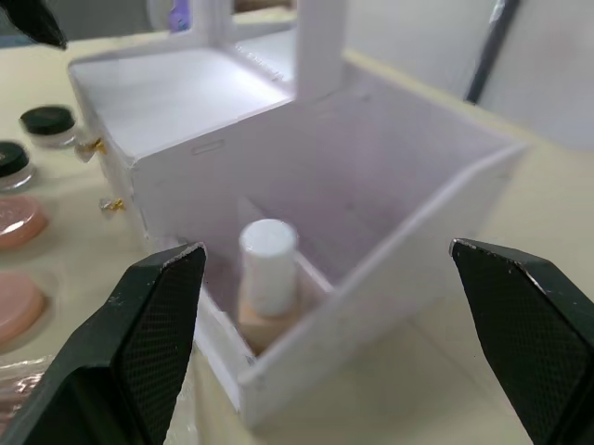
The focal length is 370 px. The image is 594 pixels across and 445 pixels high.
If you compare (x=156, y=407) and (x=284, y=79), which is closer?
(x=156, y=407)

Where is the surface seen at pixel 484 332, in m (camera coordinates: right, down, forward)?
(0.044, 0.027, 0.086)

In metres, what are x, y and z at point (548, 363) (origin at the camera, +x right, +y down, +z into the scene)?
(0.044, 0.026, 0.064)

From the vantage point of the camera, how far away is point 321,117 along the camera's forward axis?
0.815 feet

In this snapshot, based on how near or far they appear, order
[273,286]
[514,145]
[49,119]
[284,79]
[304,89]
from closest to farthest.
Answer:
[273,286] < [514,145] < [304,89] < [284,79] < [49,119]

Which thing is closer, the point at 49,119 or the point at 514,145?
the point at 514,145

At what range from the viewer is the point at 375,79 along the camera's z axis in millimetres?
260

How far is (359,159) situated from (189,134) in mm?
137

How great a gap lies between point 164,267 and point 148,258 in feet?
0.033

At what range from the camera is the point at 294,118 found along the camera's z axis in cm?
23.5

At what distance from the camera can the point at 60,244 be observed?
29.8cm

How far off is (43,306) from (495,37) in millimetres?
758

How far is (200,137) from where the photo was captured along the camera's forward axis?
7.95 inches

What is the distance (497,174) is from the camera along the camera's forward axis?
19.2 cm

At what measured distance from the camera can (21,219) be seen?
300mm

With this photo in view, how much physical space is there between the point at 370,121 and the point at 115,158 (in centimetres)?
17.7

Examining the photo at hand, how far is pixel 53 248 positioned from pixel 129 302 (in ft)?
0.937

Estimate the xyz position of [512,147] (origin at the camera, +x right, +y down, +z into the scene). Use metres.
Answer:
(0.113, -0.038, 0.192)

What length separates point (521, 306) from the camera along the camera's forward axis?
0.235 feet

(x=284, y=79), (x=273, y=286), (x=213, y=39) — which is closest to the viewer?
(x=273, y=286)

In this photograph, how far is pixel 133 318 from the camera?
0.061 meters

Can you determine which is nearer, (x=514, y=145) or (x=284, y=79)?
(x=514, y=145)

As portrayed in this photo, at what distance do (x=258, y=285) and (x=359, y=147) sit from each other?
16.4cm
